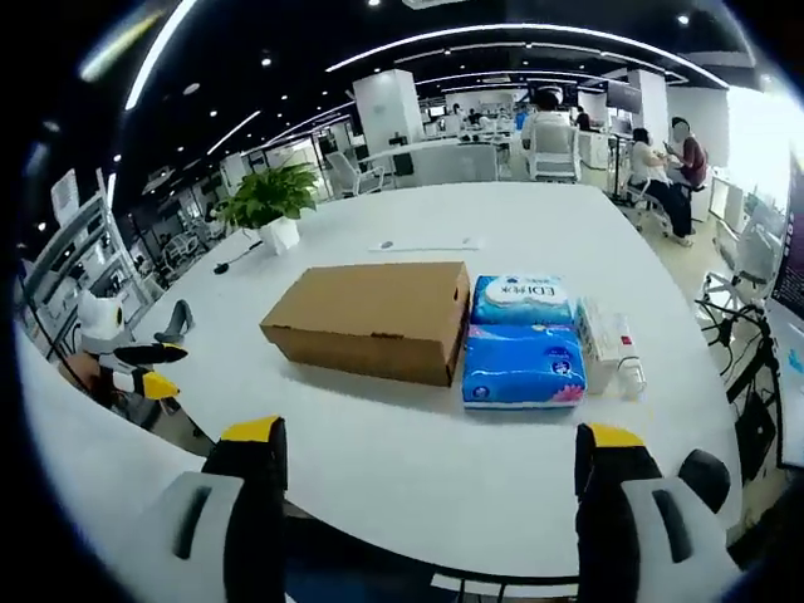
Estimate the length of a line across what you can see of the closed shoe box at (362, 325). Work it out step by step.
True span ≈ 17.4 cm
Opposite edges: (356, 374), (371, 264)
Span in pixels = √((371 - 356)² + (374 - 264)²) = 111 px
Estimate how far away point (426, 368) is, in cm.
31.9
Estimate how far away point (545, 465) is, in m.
0.22
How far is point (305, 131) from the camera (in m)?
5.04
